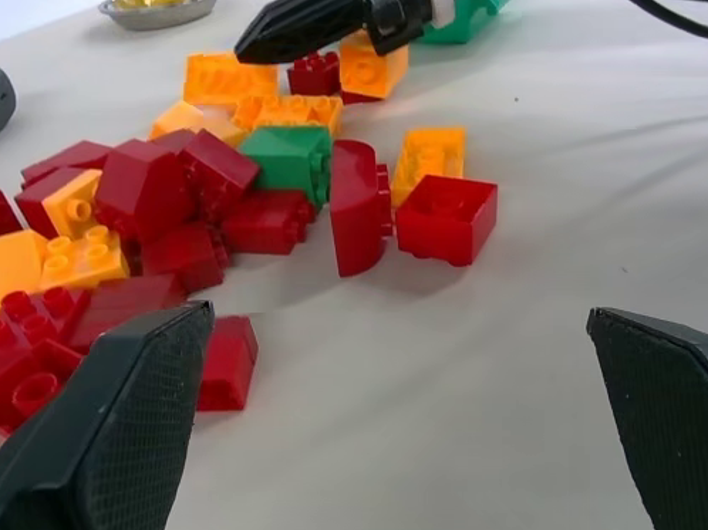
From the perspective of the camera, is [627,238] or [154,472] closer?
[154,472]

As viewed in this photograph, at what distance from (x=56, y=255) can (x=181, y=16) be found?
46.3 centimetres

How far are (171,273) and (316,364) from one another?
74mm

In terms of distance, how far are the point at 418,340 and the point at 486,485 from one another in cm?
6.2

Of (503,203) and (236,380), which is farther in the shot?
(503,203)

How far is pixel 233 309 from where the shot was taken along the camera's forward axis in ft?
0.762

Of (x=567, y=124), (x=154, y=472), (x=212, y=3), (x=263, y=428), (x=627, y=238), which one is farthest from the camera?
(x=212, y=3)

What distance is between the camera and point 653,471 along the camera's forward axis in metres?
0.079

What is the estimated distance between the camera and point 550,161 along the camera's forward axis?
28.9 cm

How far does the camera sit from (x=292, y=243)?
0.259 m

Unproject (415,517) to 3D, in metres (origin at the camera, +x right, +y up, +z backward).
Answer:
(0.017, -0.069, -0.149)

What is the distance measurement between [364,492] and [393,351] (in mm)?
56

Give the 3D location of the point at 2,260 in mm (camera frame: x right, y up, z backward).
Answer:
(-143, 2, -229)

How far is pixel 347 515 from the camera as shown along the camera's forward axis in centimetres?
15.2

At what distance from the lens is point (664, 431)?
77 millimetres

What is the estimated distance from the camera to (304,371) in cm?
19.9

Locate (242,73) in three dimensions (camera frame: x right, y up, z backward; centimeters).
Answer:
(-6.6, 11.4, -33.9)

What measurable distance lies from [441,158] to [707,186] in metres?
0.122

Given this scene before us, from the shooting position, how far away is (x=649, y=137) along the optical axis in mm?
295

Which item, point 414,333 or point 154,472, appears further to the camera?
point 414,333

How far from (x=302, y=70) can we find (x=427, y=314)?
22.7 cm

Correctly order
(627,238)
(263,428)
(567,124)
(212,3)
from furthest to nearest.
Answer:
(212,3) > (567,124) > (627,238) > (263,428)

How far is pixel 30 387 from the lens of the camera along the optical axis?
17.5 cm
